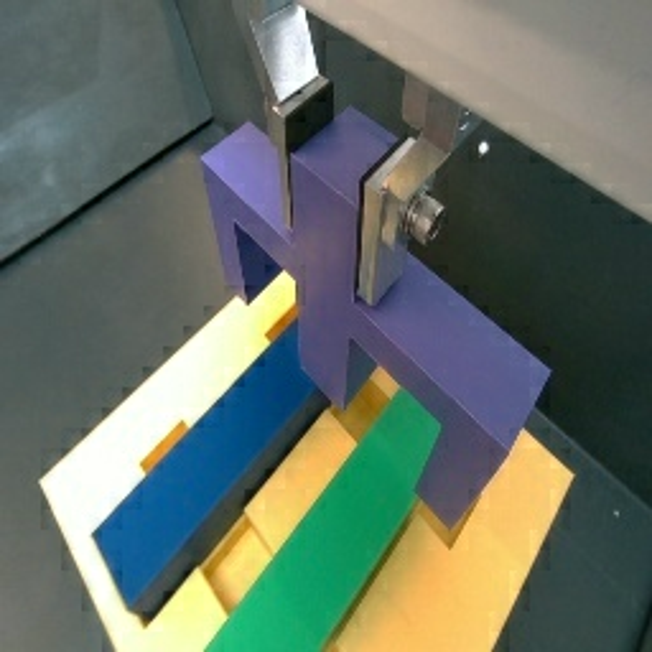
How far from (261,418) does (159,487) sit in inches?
2.36

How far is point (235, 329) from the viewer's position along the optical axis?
289 mm

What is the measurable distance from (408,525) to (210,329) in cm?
16.7

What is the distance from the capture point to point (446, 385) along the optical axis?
13.4 centimetres

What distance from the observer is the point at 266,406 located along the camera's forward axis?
0.232m

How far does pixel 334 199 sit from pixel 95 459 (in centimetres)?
20.8

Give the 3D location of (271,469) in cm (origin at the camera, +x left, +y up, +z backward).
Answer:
(2.9, -6.7, -24.4)

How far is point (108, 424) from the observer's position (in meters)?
0.256

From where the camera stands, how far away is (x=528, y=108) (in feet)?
0.219

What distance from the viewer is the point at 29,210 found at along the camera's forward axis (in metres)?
0.401

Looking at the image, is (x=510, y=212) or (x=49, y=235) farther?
(x=49, y=235)

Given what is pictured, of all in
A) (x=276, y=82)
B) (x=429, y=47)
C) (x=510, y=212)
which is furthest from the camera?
(x=510, y=212)

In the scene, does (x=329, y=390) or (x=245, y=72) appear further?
(x=245, y=72)

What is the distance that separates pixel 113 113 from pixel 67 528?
0.352 m

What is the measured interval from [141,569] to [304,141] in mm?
168

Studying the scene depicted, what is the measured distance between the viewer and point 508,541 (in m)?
0.224

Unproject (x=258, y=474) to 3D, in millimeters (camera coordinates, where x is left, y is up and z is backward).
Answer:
(35, -65, -232)

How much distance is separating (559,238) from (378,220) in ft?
0.684

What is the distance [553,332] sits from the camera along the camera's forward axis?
29.1cm

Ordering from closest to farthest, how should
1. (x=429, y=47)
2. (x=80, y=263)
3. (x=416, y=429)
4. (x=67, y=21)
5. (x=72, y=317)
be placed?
(x=429, y=47) < (x=416, y=429) < (x=72, y=317) < (x=80, y=263) < (x=67, y=21)

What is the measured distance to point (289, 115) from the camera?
12.7 cm

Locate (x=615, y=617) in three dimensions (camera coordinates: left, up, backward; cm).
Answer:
(-19.0, -14.1, -25.4)

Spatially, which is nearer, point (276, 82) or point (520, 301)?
point (276, 82)
